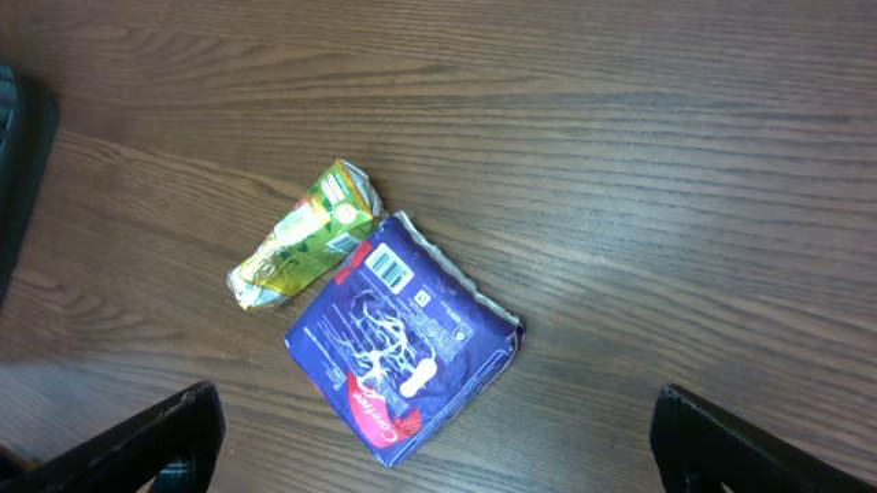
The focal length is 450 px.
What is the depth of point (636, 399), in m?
0.296
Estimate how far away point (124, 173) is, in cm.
46.2
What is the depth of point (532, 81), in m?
0.333
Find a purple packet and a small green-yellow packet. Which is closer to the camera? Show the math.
Purple packet: at (399, 341), depth ≈ 28.6 cm
Small green-yellow packet: at (303, 236), depth ≈ 31.8 cm
Depths: 28.6 < 31.8
Answer: purple packet
